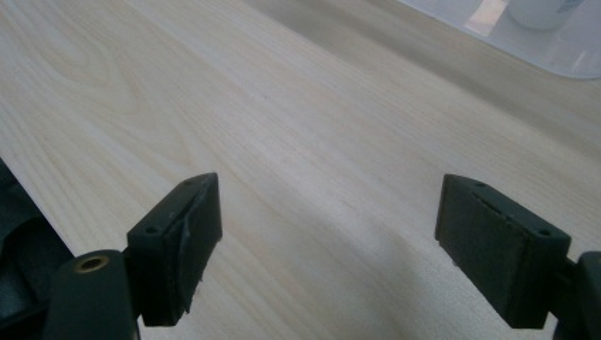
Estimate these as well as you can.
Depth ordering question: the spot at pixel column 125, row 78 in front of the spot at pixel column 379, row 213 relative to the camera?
no

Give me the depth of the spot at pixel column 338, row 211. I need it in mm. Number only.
133

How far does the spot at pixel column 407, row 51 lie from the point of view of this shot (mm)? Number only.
167

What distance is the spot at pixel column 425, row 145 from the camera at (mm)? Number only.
143

